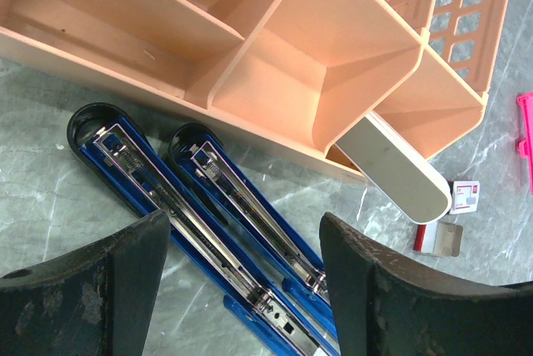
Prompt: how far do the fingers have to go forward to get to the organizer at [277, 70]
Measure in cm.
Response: 8.4 cm

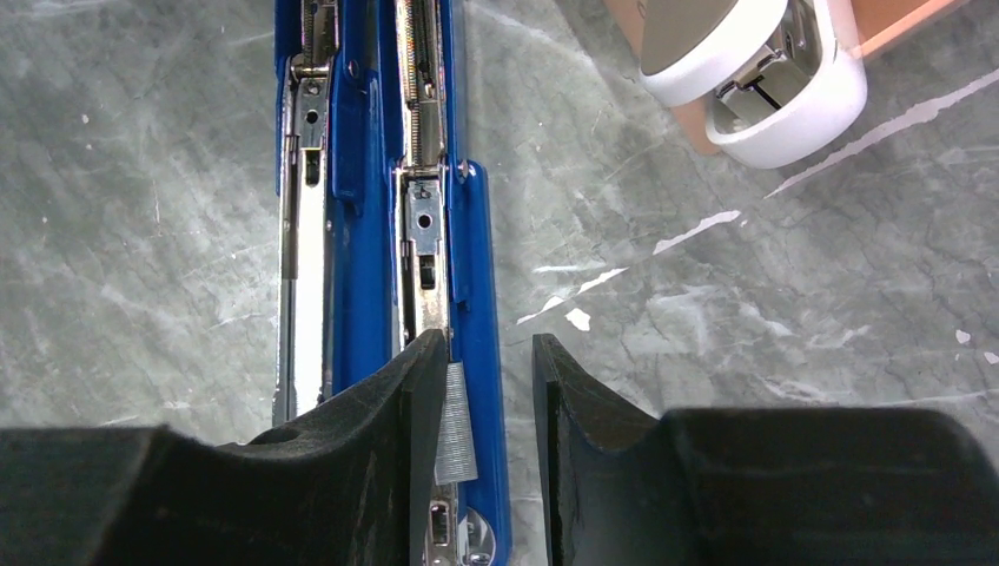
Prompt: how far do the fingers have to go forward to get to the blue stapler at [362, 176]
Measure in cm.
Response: 5.6 cm

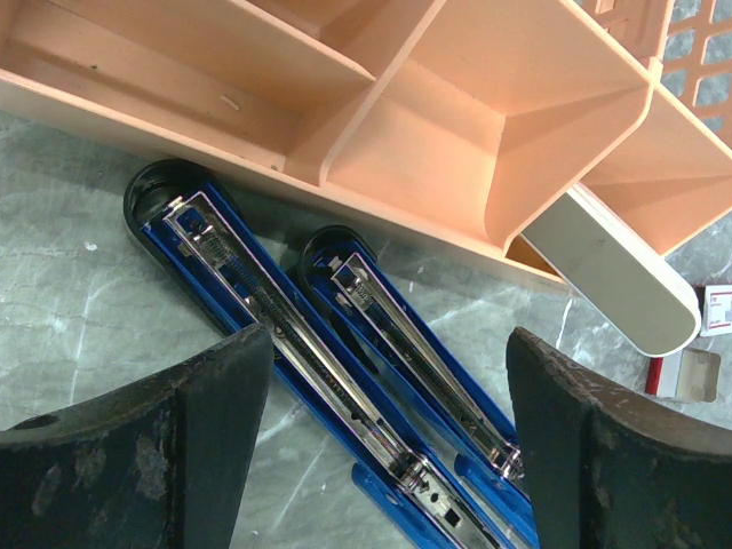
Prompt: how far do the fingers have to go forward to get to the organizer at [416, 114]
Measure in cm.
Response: 7.9 cm

